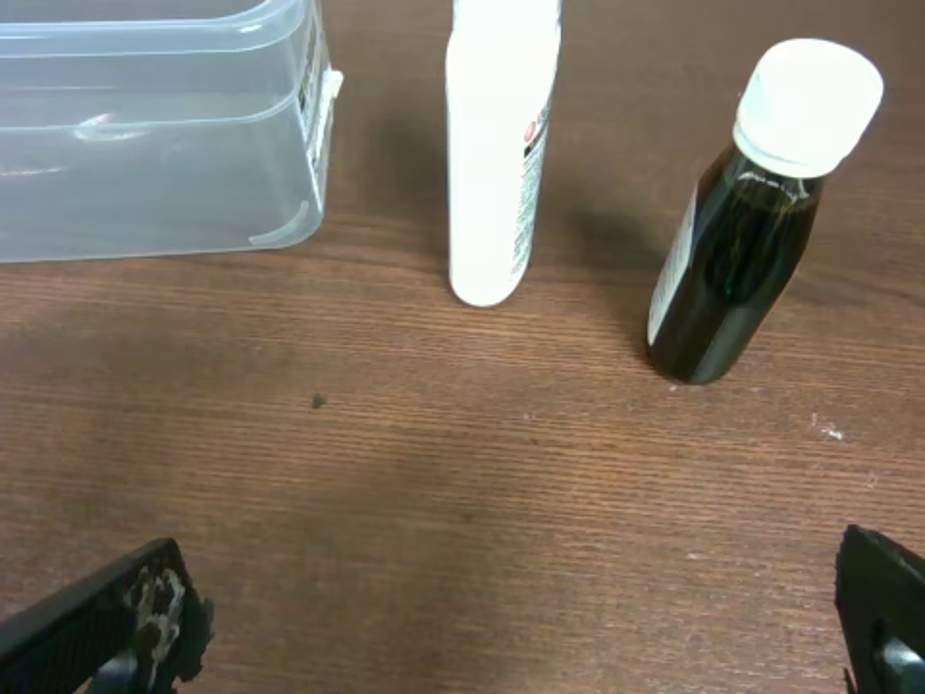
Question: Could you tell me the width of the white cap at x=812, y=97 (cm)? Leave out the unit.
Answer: 3.0

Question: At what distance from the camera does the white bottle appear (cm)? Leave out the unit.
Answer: 16.9

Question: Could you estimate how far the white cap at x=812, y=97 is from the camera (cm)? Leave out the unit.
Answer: 14.9

